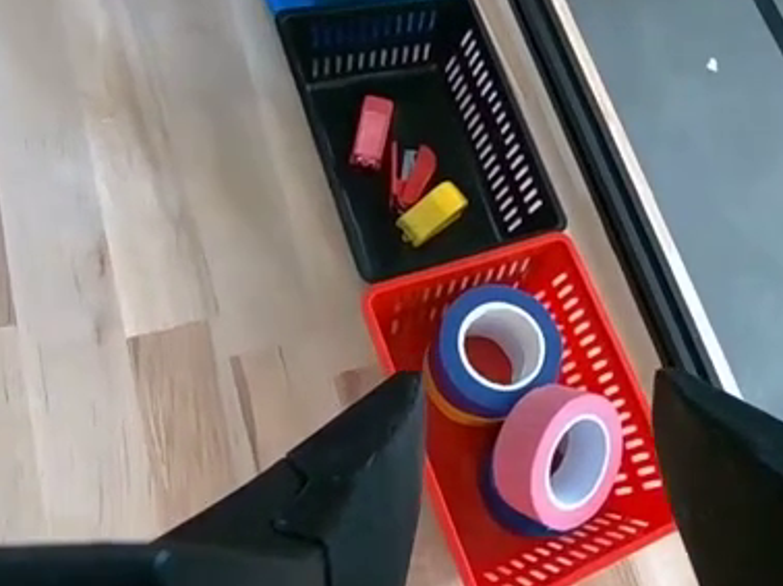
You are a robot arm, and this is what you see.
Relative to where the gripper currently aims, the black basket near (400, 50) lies 6 cm left and 4 cm up.
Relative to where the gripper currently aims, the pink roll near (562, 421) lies 2 cm right and 10 cm down.
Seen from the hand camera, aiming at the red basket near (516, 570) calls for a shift down.
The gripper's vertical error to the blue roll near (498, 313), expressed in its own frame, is 8 cm down.
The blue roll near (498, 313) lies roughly 22 cm from the fingertips.
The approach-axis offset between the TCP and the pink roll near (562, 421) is 15 cm.
